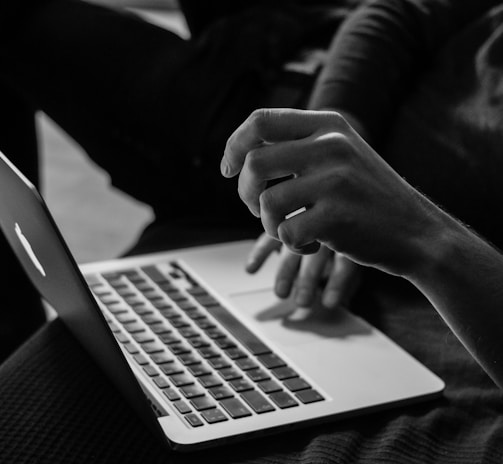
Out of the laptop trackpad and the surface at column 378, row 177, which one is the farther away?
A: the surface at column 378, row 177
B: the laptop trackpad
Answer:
B
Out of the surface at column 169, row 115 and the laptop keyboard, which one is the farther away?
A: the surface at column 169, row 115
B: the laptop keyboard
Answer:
A
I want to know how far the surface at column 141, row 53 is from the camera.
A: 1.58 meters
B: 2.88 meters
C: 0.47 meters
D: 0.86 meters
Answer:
A
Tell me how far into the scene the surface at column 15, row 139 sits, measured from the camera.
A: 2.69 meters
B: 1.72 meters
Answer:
B
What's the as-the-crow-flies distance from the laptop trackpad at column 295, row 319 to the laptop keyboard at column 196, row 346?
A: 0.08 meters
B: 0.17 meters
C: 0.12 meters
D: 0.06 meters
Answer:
C
